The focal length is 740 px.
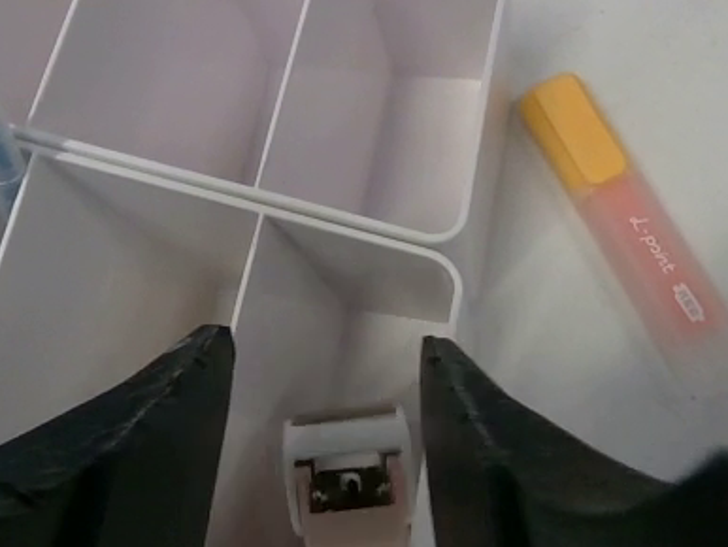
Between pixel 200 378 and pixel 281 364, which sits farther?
pixel 281 364

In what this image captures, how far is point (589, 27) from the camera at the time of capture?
274mm

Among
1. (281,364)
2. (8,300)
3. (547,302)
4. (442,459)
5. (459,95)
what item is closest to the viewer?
(442,459)

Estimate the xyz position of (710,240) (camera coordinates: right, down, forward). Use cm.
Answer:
(11.3, -1.1, 24.3)

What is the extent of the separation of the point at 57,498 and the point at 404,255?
0.412 feet

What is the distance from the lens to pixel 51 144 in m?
0.170

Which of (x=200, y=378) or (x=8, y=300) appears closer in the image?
(x=200, y=378)

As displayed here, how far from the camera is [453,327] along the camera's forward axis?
18.1 cm

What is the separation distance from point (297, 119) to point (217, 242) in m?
0.043

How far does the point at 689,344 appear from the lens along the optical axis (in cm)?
22.5

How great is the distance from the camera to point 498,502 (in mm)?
76

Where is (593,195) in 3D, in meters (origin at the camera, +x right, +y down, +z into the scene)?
(0.075, -0.026, 0.242)

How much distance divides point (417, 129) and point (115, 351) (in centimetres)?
13.4

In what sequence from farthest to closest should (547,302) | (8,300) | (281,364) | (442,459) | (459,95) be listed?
(459,95)
(547,302)
(281,364)
(8,300)
(442,459)

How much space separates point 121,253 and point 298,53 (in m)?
0.074

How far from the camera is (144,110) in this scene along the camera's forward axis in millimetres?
207

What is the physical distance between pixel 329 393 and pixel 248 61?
0.125m

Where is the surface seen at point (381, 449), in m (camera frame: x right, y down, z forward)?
(0.004, 0.043, 0.182)

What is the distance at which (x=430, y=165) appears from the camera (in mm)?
269

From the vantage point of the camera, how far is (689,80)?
26.0 centimetres

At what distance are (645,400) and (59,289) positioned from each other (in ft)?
0.576

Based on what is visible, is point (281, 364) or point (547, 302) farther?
point (547, 302)

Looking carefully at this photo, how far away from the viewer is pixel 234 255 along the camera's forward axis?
22.1 cm
